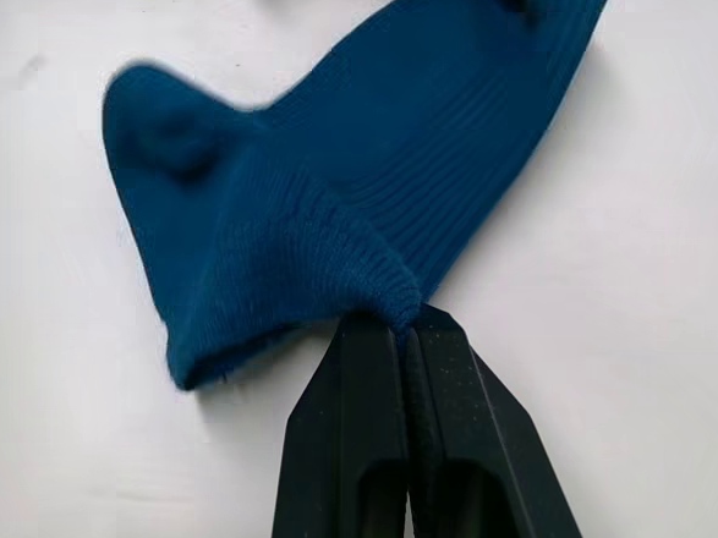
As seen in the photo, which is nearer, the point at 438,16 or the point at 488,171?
the point at 488,171

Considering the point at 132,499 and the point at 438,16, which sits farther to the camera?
the point at 438,16

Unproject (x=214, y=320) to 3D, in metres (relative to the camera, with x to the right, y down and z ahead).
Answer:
(-0.030, 0.011, 0.097)

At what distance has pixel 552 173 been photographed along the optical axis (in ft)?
0.437

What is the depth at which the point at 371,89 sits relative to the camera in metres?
0.138

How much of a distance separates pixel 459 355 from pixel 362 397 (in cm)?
1.7

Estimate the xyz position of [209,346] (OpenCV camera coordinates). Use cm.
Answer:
(-3.1, 1.6, 9.7)

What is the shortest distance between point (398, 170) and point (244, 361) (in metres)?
0.059

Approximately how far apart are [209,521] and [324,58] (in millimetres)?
130

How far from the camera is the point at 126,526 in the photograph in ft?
0.308

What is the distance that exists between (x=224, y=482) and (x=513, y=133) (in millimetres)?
113

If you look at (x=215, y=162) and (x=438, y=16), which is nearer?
(x=215, y=162)

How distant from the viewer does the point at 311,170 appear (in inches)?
4.46

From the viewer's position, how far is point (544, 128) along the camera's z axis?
0.443 ft

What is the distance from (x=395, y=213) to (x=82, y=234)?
0.258 ft

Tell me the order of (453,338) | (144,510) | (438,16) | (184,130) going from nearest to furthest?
(453,338), (144,510), (184,130), (438,16)

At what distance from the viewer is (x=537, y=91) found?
139 millimetres

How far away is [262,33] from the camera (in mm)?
160

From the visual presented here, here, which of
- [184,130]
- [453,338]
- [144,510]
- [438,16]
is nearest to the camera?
[453,338]

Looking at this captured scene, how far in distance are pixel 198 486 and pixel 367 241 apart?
0.061m

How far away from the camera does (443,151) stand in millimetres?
125

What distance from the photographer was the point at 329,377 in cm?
7.1

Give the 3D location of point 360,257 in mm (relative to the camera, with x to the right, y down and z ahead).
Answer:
(0, -2, 96)
